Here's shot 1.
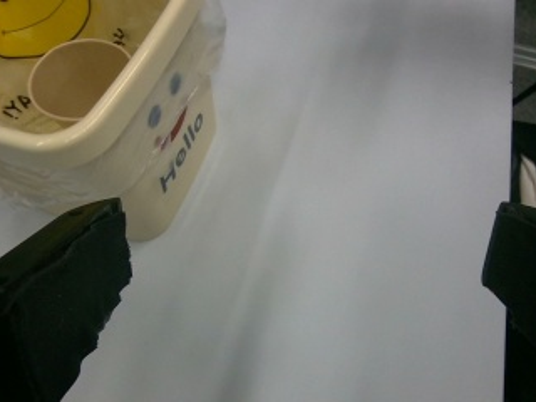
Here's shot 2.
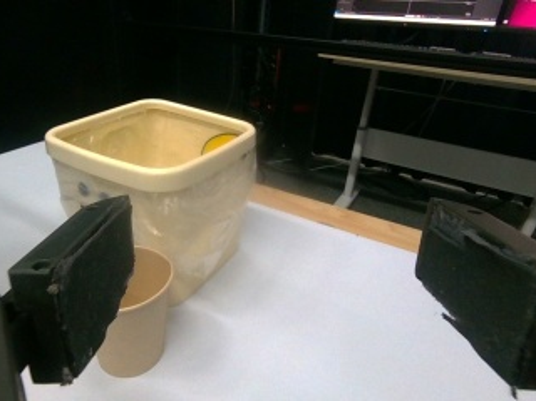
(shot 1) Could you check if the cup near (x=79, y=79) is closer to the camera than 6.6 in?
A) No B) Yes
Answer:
A
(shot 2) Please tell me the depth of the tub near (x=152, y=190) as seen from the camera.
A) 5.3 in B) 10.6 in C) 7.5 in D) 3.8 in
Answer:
B
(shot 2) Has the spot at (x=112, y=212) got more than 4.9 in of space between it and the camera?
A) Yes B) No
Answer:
B
